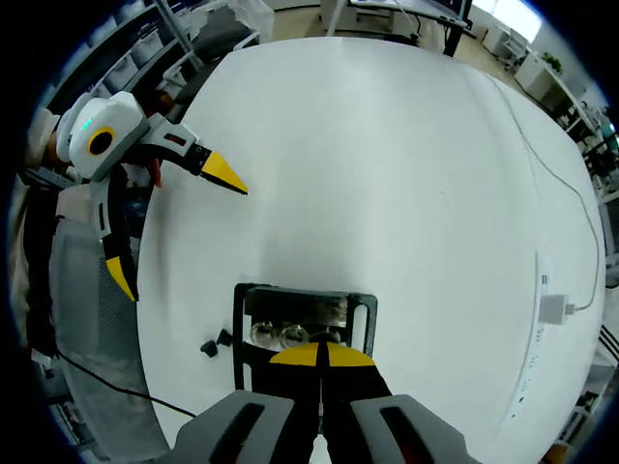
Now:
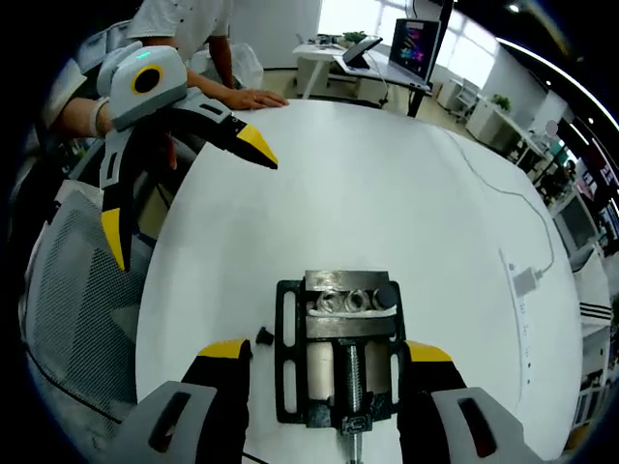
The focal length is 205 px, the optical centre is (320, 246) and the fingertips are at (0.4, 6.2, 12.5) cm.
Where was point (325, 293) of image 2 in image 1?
[260, 325]
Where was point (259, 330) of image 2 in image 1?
[220, 332]
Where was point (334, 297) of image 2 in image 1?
[269, 331]
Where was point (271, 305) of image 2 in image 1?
[230, 308]
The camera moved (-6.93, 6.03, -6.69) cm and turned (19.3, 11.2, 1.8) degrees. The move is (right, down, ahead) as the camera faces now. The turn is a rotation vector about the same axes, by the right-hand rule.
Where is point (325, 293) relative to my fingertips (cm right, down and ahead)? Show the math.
Match in image 1: (260, 325)
Lens distortion: small
Without the rotation = (260, 325) rotated by (-19.3, -11.2, -1.8) degrees = (196, 438)
Shift in y = 438 - 293 = 145 px
Pixels from centre = 438 - 246 = 192 px
Depth = (focal length * move down - pixels from centre * move ahead) / shift = (205 * 6.03 - 192 * (-6.69)) / 145 = (1236.15 - (-1284.48)) / 145 = 2520.63 / 145 = 17.4 cm
Right of the camera = (x - centre x) * depth / focal length = (325 - 320) * 17.4 / 205 = 0.4 cm
Down from the camera = (y - centre y) * depth / focal length = (293 - 246) * 17.4 / 205 = 4.0 cm
Offset = (right, down, depth) - fingertips = (0.4, 4.0, 17.4) - (0.4, 6.2, 12.5) = (0.0, -2.2, 4.9) cm
If I closed now, would that point be between the fingertips? no
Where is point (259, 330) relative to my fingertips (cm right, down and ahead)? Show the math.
Match in image 1: (220, 332)
Lens distortion: too large to triangulate
Depth by eye: about 18.7 cm
Right of the camera: about -6.1 cm
Down from the camera: about 8.5 cm
Offset = (right, down, depth) - fingertips = (-6.1, 8.5, 18.7) - (0.4, 6.2, 12.5) = (-6.5, 2.3, 6.2) cm
If I closed now, would that point be between the fingertips? no
